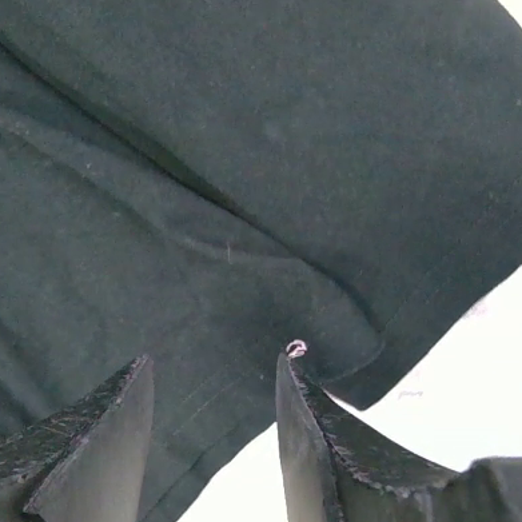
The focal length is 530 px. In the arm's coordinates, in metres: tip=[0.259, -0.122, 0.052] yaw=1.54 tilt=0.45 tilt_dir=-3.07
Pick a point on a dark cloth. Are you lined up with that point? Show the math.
Dark cloth: at (203, 176)
Going straight down, the gripper lands at: (222, 313)
Error right in the picture ≈ -0.003 m
Error up in the picture ≈ 0.048 m
Picture right, in the arm's axes = (cos(yaw), sin(yaw)) = (cos(1.54), sin(1.54)) = (0.031, 1.000)
Picture up, in the arm's axes = (-sin(yaw), cos(yaw)) = (-1.000, 0.031)
Move = error right × picture right + error up × picture up = -0.003 × (0.031, 1.000) + 0.048 × (-1.000, 0.031) = (-0.048, -0.002) m
New position = tip + move = (0.259, -0.122) + (-0.048, -0.002) = (0.211, -0.124) m
Length of the move = √((-0.048)² + (-0.002)²) = 0.048 m
Lined up (within 0.02 m)? 0.048 ≥ 0.02, so no
